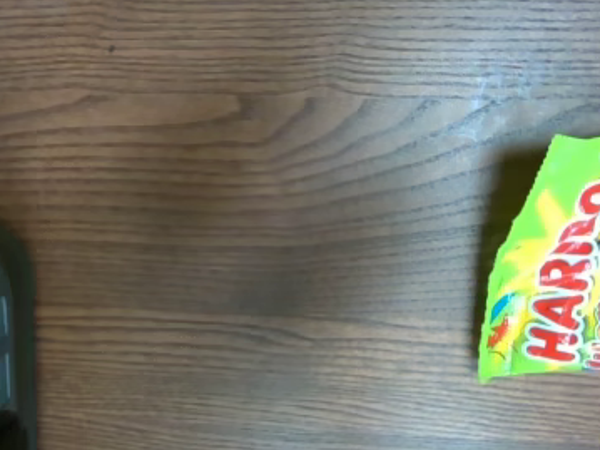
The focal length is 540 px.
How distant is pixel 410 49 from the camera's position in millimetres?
280

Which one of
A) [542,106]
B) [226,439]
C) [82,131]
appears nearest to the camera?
[542,106]

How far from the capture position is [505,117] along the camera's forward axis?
280mm

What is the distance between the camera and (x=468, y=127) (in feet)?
0.929

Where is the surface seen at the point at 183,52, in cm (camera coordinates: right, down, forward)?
(-6.2, -9.1, 29.2)

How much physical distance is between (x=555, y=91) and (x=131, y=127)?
0.734 feet

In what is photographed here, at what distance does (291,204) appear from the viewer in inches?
11.76

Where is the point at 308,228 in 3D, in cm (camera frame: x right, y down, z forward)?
(0.5, 0.2, 30.0)

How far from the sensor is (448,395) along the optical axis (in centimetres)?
30.8

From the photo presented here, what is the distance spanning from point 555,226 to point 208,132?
18.3cm

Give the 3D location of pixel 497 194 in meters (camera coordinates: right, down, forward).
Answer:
(0.104, -0.016, 0.287)

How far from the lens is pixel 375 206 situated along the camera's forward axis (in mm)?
294

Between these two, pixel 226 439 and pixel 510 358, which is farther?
pixel 226 439

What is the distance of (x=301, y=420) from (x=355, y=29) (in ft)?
0.726

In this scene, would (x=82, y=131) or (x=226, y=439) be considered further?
(x=226, y=439)

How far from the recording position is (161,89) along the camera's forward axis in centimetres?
29.6

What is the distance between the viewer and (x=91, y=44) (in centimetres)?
29.6

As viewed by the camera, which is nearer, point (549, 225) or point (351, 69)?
point (549, 225)

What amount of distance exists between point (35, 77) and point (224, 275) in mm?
150

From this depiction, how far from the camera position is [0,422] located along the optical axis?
0.277ft

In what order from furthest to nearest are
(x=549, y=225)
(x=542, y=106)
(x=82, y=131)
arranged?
(x=82, y=131)
(x=542, y=106)
(x=549, y=225)

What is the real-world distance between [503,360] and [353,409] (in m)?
0.090

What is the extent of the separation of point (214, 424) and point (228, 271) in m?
0.096
